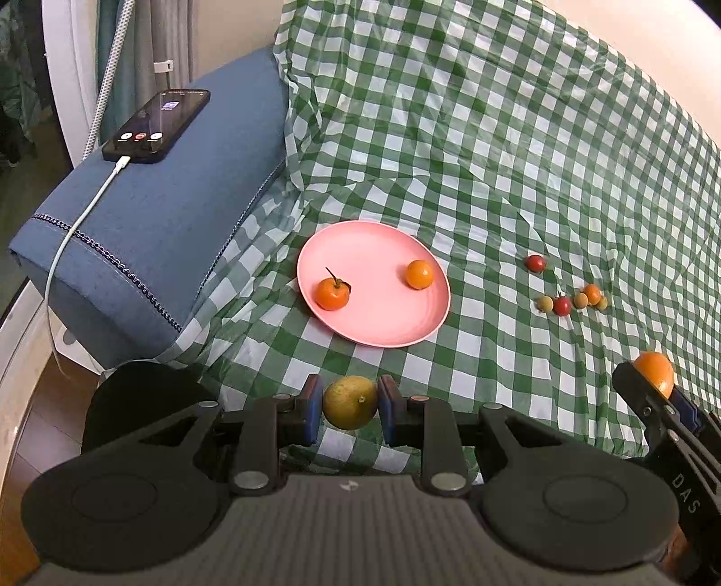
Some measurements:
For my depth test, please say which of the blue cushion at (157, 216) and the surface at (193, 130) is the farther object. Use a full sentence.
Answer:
Between the blue cushion at (157, 216) and the surface at (193, 130), the more distant from the lens is the surface at (193, 130).
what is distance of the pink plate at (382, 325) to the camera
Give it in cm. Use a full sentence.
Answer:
The estimated depth of the pink plate at (382, 325) from the camera is 40.1 centimetres.
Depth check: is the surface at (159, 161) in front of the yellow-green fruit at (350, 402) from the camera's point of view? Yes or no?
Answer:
no
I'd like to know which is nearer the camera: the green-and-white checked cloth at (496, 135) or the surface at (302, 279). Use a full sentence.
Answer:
Looking at the green-and-white checked cloth at (496, 135) and the surface at (302, 279), what sits nearer the lens is the surface at (302, 279).
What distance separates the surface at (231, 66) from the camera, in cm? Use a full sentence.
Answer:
The z-distance from the camera to the surface at (231, 66) is 44.2 centimetres.
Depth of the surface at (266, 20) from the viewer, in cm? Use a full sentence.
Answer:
The camera sees the surface at (266, 20) at a depth of 66.9 centimetres.
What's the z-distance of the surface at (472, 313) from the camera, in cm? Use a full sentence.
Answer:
The z-distance from the camera to the surface at (472, 313) is 44.1 centimetres.
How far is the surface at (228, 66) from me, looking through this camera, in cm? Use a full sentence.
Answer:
The estimated depth of the surface at (228, 66) from the camera is 44.5 centimetres.
